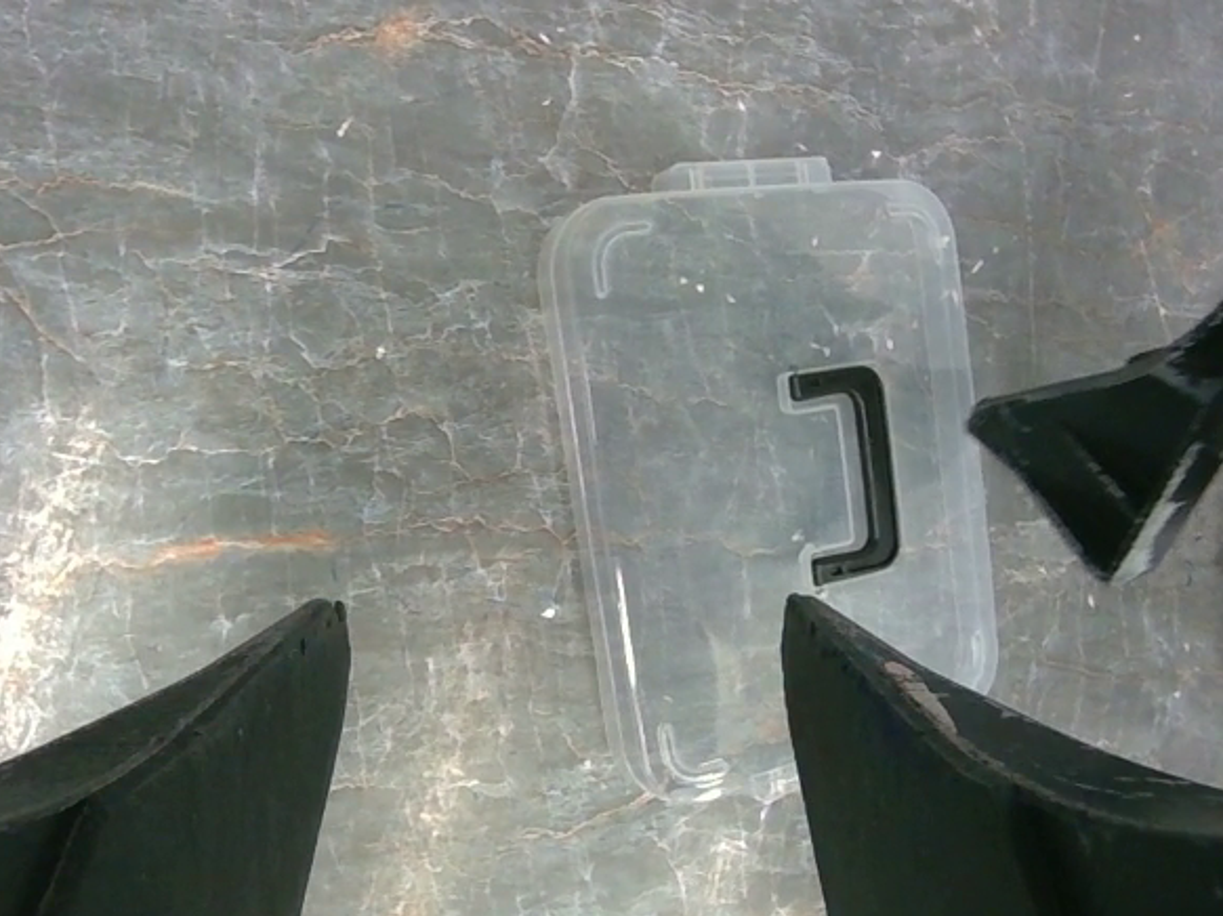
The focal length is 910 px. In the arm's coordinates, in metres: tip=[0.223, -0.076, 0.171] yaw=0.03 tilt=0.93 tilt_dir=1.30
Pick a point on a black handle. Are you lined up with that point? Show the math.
Black handle: pixel (852, 379)
Going straight down, the gripper lands at: (386, 560)
Error right in the image ≈ 0.179 m
Error up in the image ≈ 0.067 m
Image right, in the arm's axes = (cos(yaw), sin(yaw)) = (cos(0.03), sin(0.03)) = (1.000, 0.030)
Image up, in the arm's axes = (-sin(yaw), cos(yaw)) = (-0.030, 1.000)
Move = error right * image right + error up * image up = 0.179 * (1.000, 0.030) + 0.067 * (-0.030, 1.000) = (0.177, 0.072) m
Goal = tip + move = (0.223, -0.076) + (0.177, 0.072) = (0.400, -0.004) m
Distance to move = sqrt(0.177^2 + 0.072^2) = 0.191 m
Lined up (within 0.02 m)? 0.191 >= 0.02, so no
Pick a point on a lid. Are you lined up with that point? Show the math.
Lid: pixel (747, 288)
Going straight down, the gripper lands at: (386, 560)
Error right in the image ≈ 0.137 m
Error up in the image ≈ 0.100 m
Image right, in the arm's axes = (cos(yaw), sin(yaw)) = (cos(0.03), sin(0.03)) = (1.000, 0.030)
Image up, in the arm's axes = (-sin(yaw), cos(yaw)) = (-0.030, 1.000)
Move = error right * image right + error up * image up = 0.137 * (1.000, 0.030) + 0.100 * (-0.030, 1.000) = (0.134, 0.104) m
Goal = tip + move = (0.223, -0.076) + (0.134, 0.104) = (0.357, 0.028) m
Distance to move = sqrt(0.134^2 + 0.104^2) = 0.170 m
Lined up (within 0.02 m)? 0.170 >= 0.02, so no
